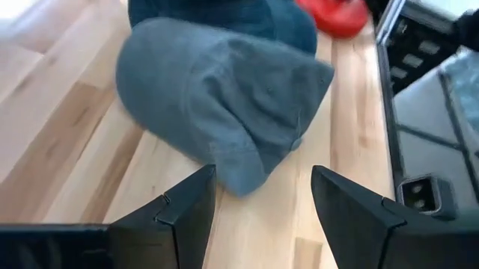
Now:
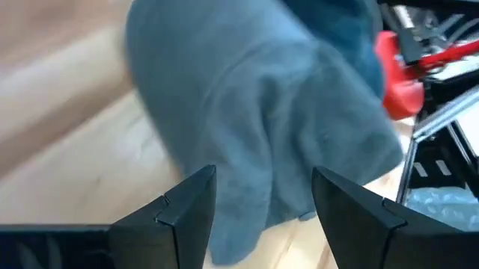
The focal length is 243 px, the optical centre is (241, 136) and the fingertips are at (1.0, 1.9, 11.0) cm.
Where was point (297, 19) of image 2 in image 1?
[212, 27]
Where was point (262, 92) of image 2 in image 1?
[209, 86]
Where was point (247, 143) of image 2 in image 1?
[217, 119]
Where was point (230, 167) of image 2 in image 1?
[215, 139]
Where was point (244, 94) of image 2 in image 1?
[200, 94]
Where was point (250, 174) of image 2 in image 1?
[229, 136]
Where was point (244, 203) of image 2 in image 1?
[235, 154]
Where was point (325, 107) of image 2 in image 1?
[258, 70]
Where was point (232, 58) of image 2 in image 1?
[184, 78]
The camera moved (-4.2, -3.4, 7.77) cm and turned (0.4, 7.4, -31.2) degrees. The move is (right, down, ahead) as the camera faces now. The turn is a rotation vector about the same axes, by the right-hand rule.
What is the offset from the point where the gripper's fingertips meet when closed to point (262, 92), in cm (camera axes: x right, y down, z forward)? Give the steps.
Same point in image 1: (209, 86)
Lens distortion: small
With the camera's turn undone = (209, 86) rotated by (-0.4, -7.4, 31.2) degrees = (209, 69)
Shift in x = 209 - 262 = -53 px
Pixels from centre = 209 - 241 = -32 px
Depth = (focal length * move right - pixels from centre * move ahead) / shift = (243 * (-4.2) - (-32) * 7.77) / (-53) = (-1020.6 - (-248.64)) / (-53) = -771.96 / (-53) = 14.6 cm
Right of the camera = (x - centre x) * depth / focal length = (262 - 241) * 14.6 / 243 = 1.3 cm
Down from the camera = (y - centre y) * depth / focal length = (92 - 136) * 14.6 / 243 = -2.6 cm
Offset = (right, down, depth) - fingertips = (1.3, -2.6, 14.6) - (1.0, 1.9, 11.0) = (0.3, -4.5, 3.6) cm
Would closing now pinch that exact spot? no
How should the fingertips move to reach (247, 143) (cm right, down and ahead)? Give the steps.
Same point in image 1: (217, 119)
Lens distortion: small
With the camera's turn undone = (217, 119) rotated by (-0.4, -7.4, 31.2) degrees = (198, 102)
Shift in x = 198 - 247 = -49 px
Pixels from centre = 198 - 241 = -43 px
Depth = (focal length * move right - pixels from centre * move ahead) / shift = (243 * (-4.2) - (-43) * 7.77) / (-49) = (-1020.6 - (-334.11)) / (-49) = -686.49 / (-49) = 14.0 cm
Right of the camera = (x - centre x) * depth / focal length = (247 - 241) * 14.0 / 243 = 0.3 cm
Down from the camera = (y - centre y) * depth / focal length = (143 - 136) * 14.0 / 243 = 0.4 cm
Offset = (right, down, depth) - fingertips = (0.3, 0.4, 14.0) - (1.0, 1.9, 11.0) = (-0.7, -1.5, 3.0) cm
Would closing now pinch that exact spot? no
